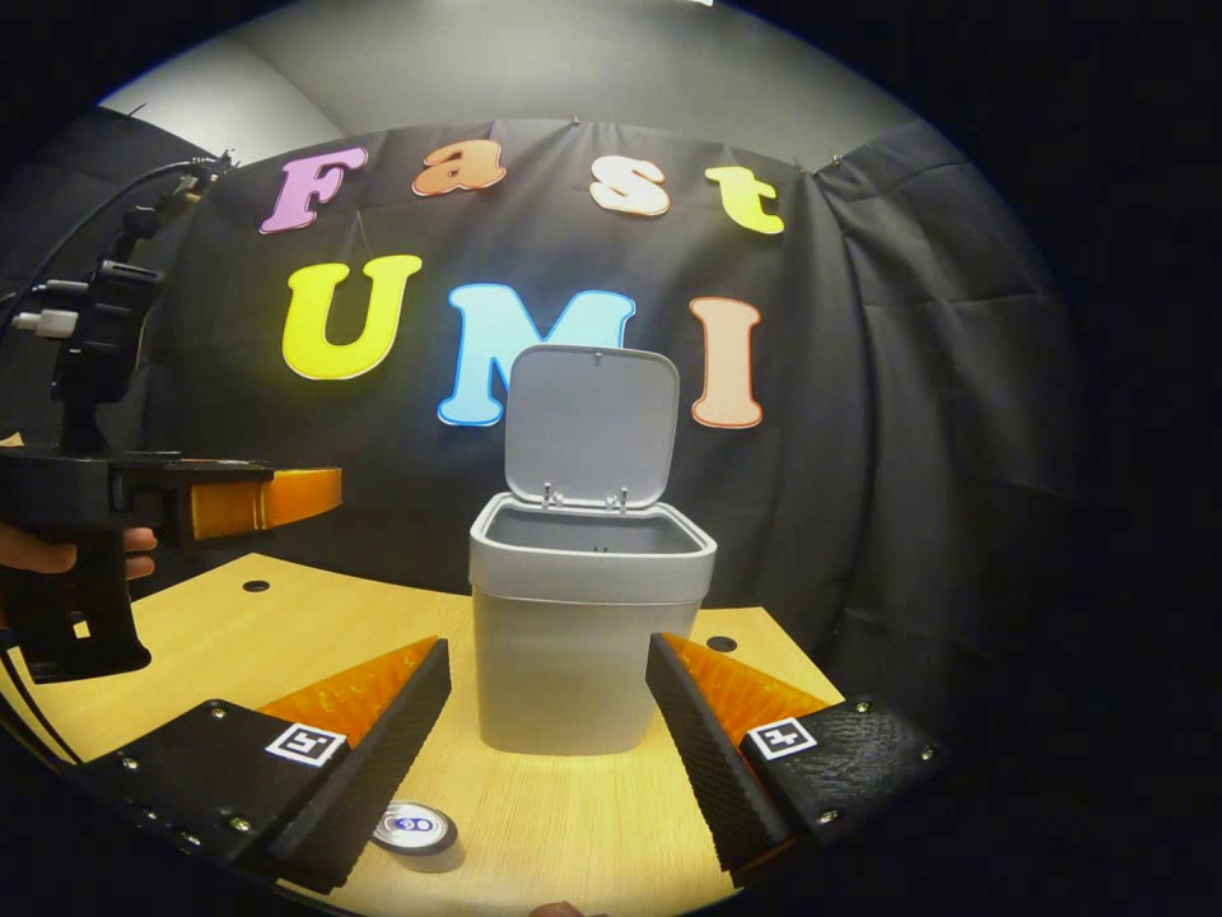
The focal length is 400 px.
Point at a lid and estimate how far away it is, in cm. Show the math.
Location: (591, 418)
Endpoints: (505, 421), (675, 432)
Apparent span = √((675 − 505)² + (432 − 421)²) = 170 px
True span ≈ 19.6 cm
Depth = focal length × true span / apparent span = 400 × 19.6 / 170 = 46.1 cm
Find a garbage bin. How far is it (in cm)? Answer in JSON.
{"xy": [591, 558], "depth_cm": 27.2}
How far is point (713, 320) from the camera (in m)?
0.702
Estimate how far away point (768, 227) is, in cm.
67.7
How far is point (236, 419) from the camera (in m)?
0.643
